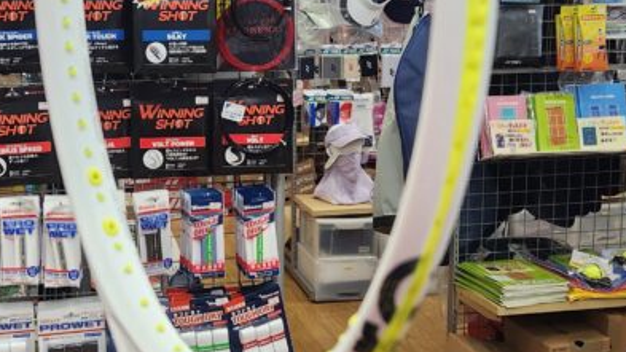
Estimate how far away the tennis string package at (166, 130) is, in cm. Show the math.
Opposite edges: (170, 83), (170, 177)
Actual size ≈ 16.3 cm
Size in pixels = 177 - 83 = 94 px
Focal length ≈ 1080 px
Depth = focal length · actual size / size in pixels = 1080 · 16.3 / 94 = 187.3 cm
